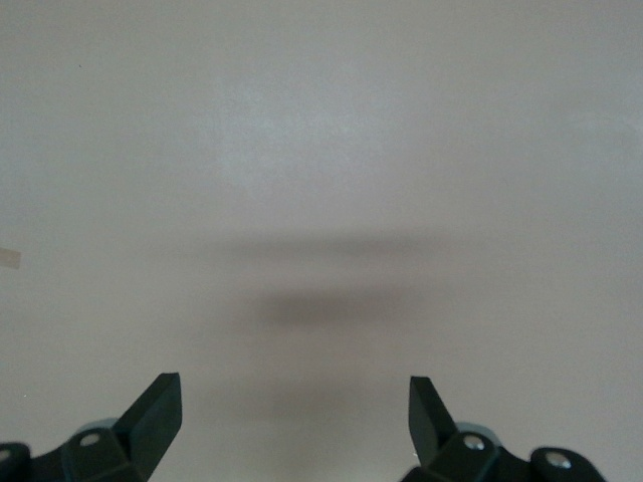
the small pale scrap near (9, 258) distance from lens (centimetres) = 49.4
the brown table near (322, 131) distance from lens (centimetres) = 48.6
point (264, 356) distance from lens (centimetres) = 53.1
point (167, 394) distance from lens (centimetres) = 13.7
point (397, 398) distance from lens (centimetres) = 55.1
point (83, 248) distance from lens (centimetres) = 49.6
